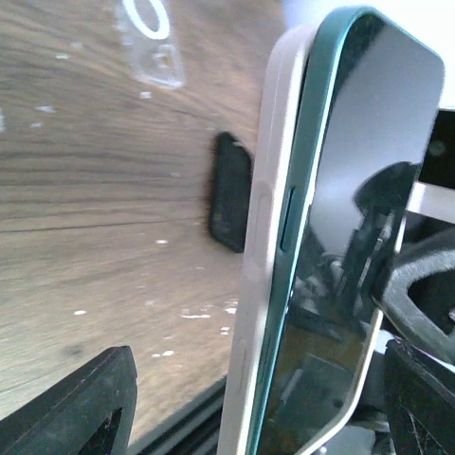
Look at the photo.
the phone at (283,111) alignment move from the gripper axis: right by 0.006 m, then up by 0.059 m
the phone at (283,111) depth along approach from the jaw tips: 0.028 m
